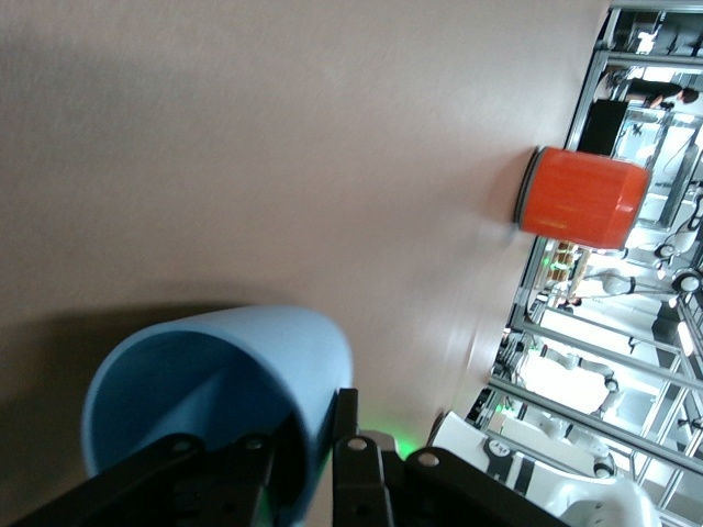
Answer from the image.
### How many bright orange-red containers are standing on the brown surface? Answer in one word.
One

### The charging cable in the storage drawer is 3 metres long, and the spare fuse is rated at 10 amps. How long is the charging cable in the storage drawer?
The charging cable is 3 metres long.

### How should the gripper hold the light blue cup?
Grip its wall gently but firmly so it doesn't slip or get squashed.

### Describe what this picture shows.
A black gripper is at a light blue cup above a brown surface, with an orange-red container further back and white robot arms and metal frames in the background.

### Could you estimate how far the cup at (x=221, y=368) is from the camera? Use centimeters. Return JSON.
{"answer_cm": 19.4}

